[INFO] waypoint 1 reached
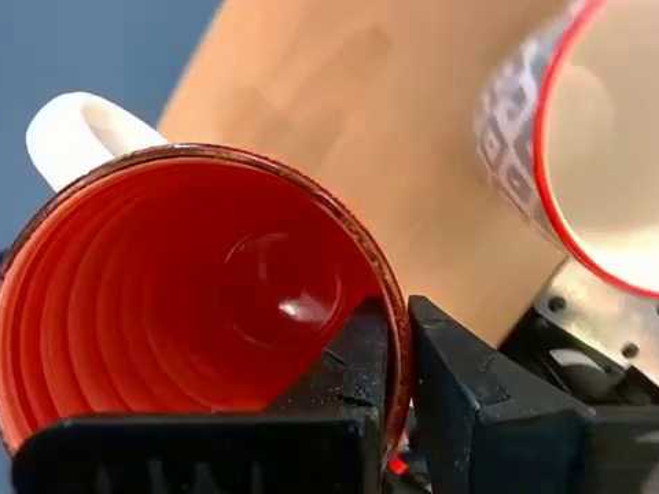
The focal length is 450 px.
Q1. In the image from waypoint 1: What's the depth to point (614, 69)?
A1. Approximately 0.184 m

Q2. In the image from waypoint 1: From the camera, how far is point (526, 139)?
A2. Approximately 0.103 m

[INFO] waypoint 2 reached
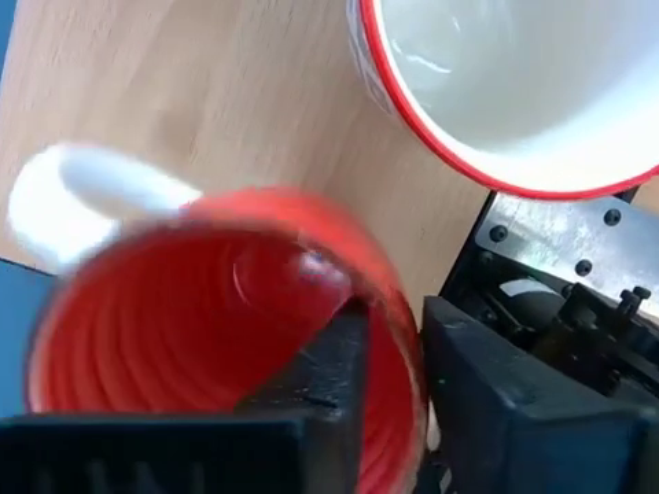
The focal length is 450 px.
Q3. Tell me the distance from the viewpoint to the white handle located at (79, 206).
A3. Approximately 0.192 m

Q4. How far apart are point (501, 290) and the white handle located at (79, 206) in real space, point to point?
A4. Approximately 0.186 m

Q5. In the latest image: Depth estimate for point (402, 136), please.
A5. Approximately 0.186 m

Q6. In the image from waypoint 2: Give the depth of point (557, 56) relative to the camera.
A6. Approximately 0.174 m

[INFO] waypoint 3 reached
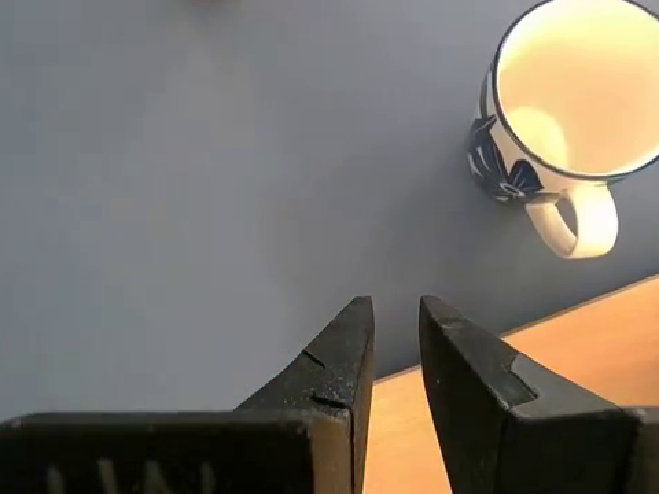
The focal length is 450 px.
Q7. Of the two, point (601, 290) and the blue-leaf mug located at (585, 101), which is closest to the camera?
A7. The blue-leaf mug located at (585, 101)

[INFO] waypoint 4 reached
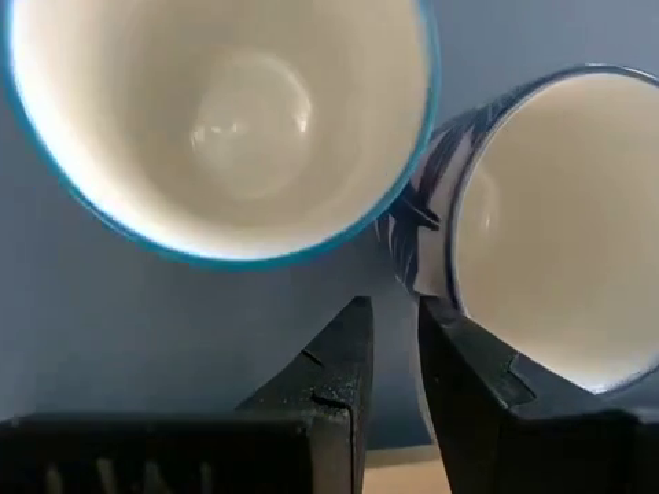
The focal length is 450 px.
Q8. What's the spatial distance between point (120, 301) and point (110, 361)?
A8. Approximately 0.026 m

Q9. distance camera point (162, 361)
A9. Approximately 0.201 m

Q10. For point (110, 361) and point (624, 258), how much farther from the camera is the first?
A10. Approximately 0.068 m

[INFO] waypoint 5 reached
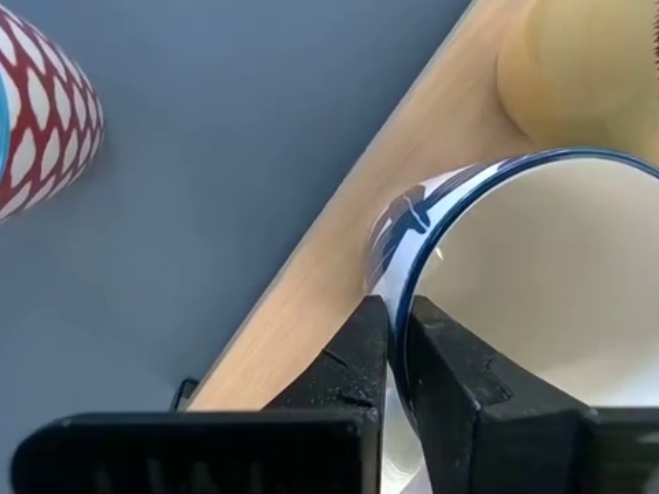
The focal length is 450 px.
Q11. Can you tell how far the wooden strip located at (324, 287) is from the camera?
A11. Approximately 0.210 m

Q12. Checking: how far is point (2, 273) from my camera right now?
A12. Approximately 0.235 m

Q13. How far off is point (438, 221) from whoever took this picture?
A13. Approximately 0.095 m

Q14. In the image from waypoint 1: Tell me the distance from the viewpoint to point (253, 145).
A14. Approximately 0.210 m

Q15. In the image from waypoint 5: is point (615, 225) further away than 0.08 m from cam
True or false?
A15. True

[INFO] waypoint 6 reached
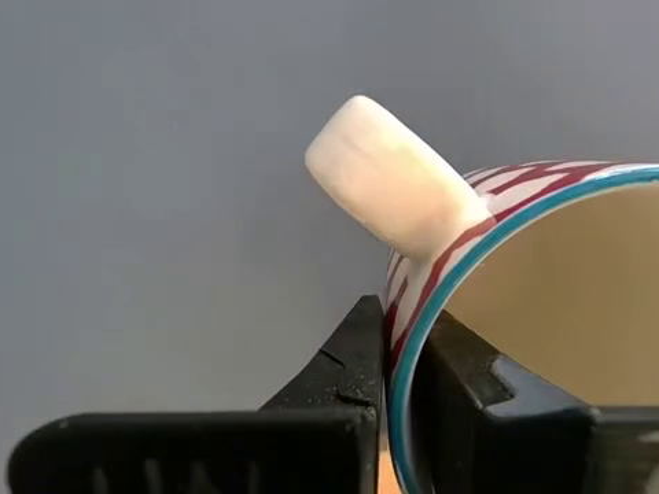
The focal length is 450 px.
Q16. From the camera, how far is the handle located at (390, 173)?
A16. Approximately 0.083 m

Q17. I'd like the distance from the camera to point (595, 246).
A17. Approximately 0.109 m

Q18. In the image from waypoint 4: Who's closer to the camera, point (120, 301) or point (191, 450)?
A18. Point (191, 450)

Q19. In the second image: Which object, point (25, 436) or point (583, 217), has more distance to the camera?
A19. Point (583, 217)

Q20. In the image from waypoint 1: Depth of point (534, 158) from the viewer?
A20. Approximately 0.100 m

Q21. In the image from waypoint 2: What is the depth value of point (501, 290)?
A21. Approximately 0.201 m

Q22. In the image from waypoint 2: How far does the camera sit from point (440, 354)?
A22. Approximately 0.086 m

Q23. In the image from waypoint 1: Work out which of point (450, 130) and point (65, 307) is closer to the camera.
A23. Point (65, 307)

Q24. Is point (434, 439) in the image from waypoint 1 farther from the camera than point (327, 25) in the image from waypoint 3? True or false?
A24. False

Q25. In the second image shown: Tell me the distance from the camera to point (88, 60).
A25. Approximately 0.177 m

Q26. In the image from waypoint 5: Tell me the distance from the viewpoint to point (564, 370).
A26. Approximately 0.129 m

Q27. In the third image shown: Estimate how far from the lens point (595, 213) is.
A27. Approximately 0.187 m

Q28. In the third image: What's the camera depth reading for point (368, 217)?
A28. Approximately 0.297 m

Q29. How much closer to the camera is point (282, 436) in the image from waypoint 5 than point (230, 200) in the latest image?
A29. 0.184 m

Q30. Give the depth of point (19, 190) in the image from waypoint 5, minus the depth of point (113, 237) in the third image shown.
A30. -0.177 m

